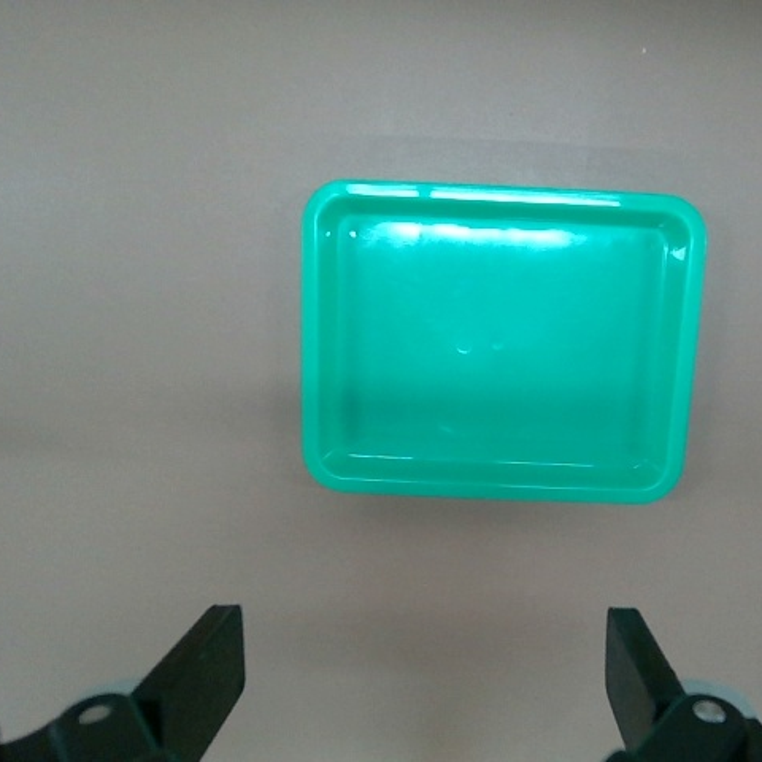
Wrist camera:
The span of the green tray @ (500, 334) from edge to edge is 33.0 cm.
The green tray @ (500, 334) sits 54.6 cm from the camera.
